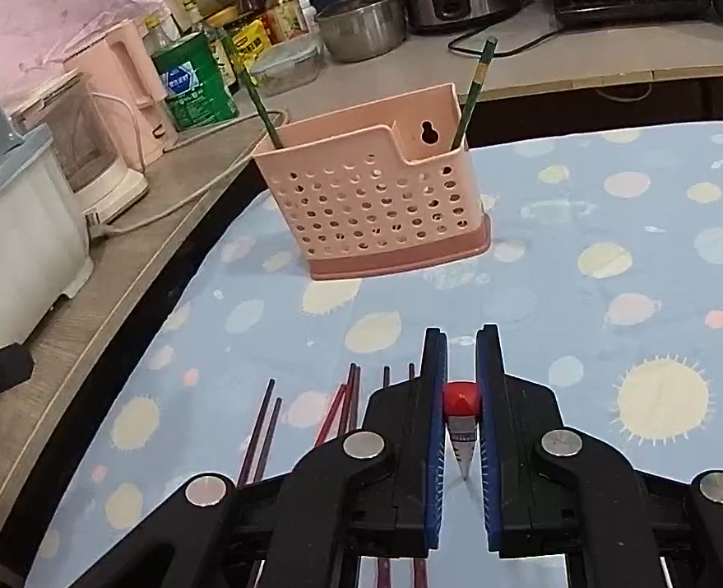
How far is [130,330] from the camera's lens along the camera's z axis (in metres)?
0.575

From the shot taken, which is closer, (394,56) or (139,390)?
(139,390)

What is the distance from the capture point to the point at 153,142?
2.743ft

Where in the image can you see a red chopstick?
(461, 420)

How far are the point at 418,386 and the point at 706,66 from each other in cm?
69.8

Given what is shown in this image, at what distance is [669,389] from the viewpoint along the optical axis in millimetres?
290

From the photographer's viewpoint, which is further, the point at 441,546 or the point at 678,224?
the point at 678,224

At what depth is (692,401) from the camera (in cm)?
27.6

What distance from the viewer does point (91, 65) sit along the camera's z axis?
708 mm

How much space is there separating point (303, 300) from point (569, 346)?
0.876 ft

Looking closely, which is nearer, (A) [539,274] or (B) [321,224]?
(A) [539,274]

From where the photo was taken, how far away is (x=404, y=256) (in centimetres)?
48.2

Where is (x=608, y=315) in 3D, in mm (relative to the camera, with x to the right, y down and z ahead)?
(185, 20, 355)

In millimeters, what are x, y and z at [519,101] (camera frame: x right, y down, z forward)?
(226, -279, 681)

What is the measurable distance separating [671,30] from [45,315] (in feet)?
3.340

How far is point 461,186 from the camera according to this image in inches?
16.83

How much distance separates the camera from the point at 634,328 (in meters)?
0.336

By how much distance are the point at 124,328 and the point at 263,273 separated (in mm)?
187
